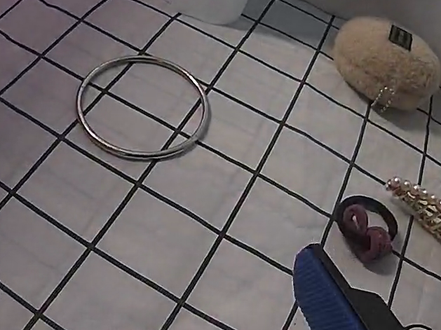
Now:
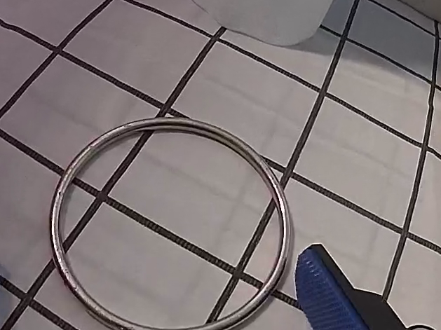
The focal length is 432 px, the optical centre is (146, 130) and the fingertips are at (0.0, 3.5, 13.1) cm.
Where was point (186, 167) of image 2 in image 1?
[151, 80]
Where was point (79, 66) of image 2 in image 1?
[93, 28]
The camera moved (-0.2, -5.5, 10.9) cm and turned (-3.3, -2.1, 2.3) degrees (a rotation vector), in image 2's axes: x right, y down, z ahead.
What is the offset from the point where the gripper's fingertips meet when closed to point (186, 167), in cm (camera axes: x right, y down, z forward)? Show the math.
Same point in image 1: (151, 80)
Lens distortion: small
Without the rotation = (151, 80) rotated by (3.3, 2.1, -2.3) degrees = (164, 54)
Shift in y = 54 − 167 = -113 px
Pixels from centre = 54 − 130 = -76 px
Depth = (focal length × move down − pixels from centre × move ahead) ÷ shift = (432 × (-5.5) − (-76) × 10.9) ÷ (-113) = (-2376 − (-828.4)) ÷ (-113) = -1547.6 ÷ (-113) = 13.7 cm
Right of the camera = (x − centre x) × depth ÷ focal length = (186 − 146) × 13.7 ÷ 432 = 1.3 cm
Down from the camera = (y − centre y) × depth ÷ focal length = (167 − 130) × 13.7 ÷ 432 = 1.2 cm
Offset = (right, down, depth) − fingertips = (1.3, 1.2, 13.7) − (0.0, 3.5, 13.1) = (1.3, -2.3, 0.6) cm
Between the fingers? no
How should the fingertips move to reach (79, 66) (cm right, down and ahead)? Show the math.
Same point in image 1: (93, 28)
Lens distortion: small
Without the rotation = (93, 28) rotated by (3.3, 2.1, -2.3) degrees = (104, 4)
Shift in y = 4 − 66 = -62 px
Pixels from centre = 4 − 130 = -126 px
Depth = (focal length × move down − pixels from centre × move ahead) ÷ shift = (432 × (-5.5) − (-126) × 10.9) ÷ (-62) = (-2376 − (-1373.4)) ÷ (-62) = -1002.6 ÷ (-62) = 16.2 cm
Right of the camera = (x − centre x) × depth ÷ focal length = (79 − 146) × 16.2 ÷ 432 = -2.5 cm
Down from the camera = (y − centre y) × depth ÷ focal length = (66 − 130) × 16.2 ÷ 432 = -2.4 cm
Offset = (right, down, depth) − fingertips = (-2.5, -2.4, 16.2) − (0.0, 3.5, 13.1) = (-2.5, -5.9, 3.1) cm
Between the fingers? no
